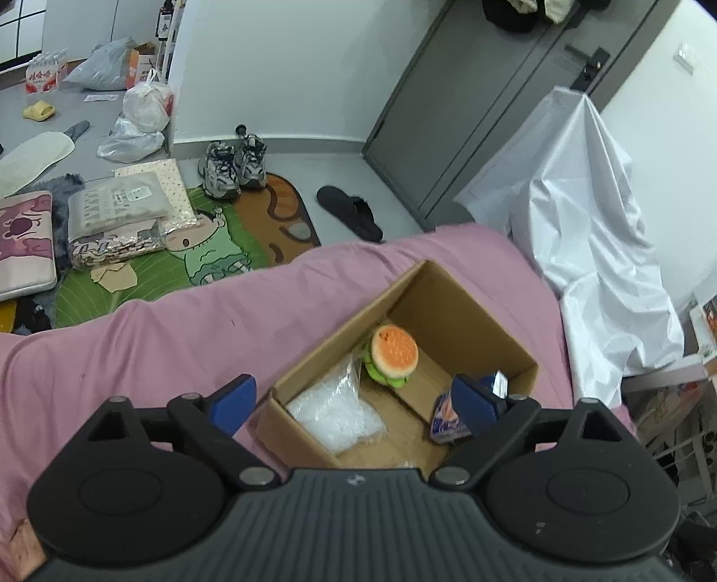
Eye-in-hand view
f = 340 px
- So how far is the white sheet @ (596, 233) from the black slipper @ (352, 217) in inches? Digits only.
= 30.8
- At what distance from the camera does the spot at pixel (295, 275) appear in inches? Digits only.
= 13.7
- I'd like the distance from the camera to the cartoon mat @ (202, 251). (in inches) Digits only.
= 33.2
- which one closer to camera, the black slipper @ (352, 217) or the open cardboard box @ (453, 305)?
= open cardboard box
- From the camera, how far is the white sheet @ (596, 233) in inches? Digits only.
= 24.1
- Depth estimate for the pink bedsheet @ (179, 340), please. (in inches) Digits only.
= 9.9
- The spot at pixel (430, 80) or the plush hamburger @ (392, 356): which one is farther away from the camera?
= spot at pixel (430, 80)
